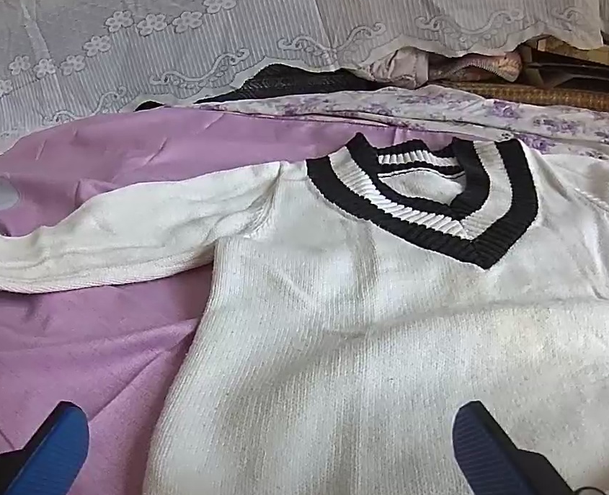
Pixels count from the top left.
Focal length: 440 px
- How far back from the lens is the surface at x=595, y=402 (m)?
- Around 0.17 metres.
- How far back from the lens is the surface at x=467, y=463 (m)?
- Around 0.10 metres.
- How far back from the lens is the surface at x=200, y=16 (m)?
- Around 0.65 metres.
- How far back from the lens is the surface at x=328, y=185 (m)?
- Around 0.39 metres.
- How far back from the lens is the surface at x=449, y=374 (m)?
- Around 0.20 metres.
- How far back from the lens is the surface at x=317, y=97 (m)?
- Around 0.63 metres.
